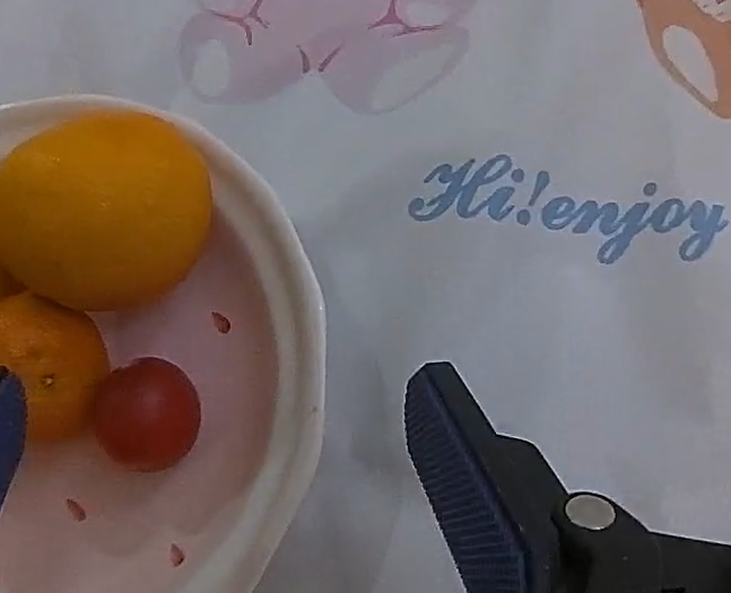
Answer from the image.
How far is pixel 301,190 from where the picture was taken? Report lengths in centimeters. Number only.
21.5
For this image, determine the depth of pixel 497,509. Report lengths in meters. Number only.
0.088
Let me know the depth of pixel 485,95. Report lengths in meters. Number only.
0.212
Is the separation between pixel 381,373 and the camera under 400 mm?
yes
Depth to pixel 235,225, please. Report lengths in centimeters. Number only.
20.0
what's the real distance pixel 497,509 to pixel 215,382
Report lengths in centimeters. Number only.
12.9
